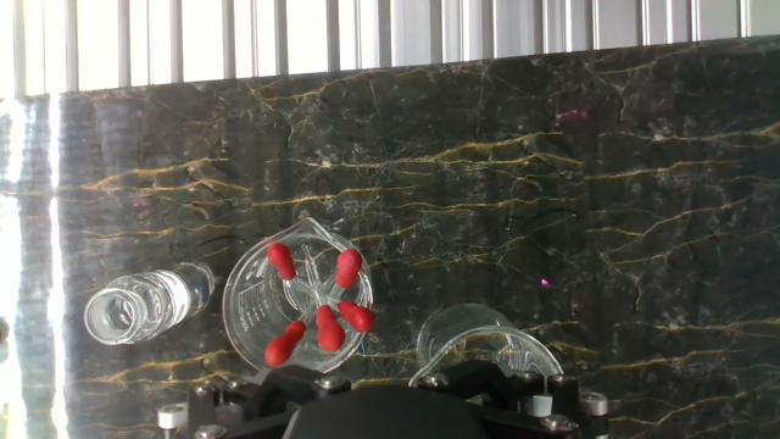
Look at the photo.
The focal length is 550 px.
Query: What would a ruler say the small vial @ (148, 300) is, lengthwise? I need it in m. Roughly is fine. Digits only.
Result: 0.09
